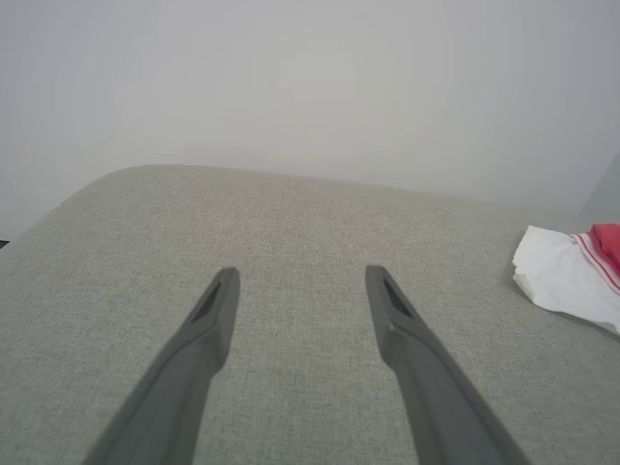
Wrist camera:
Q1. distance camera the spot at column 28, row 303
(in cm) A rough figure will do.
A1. 24cm.

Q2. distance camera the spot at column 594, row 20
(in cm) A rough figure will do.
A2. 45cm.

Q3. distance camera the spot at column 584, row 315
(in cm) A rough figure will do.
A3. 24cm.

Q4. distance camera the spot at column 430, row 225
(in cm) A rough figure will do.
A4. 33cm.

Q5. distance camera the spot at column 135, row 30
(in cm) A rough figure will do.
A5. 46cm.

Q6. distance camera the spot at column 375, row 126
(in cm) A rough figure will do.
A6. 55cm.

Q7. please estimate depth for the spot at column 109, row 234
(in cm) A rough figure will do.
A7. 31cm.

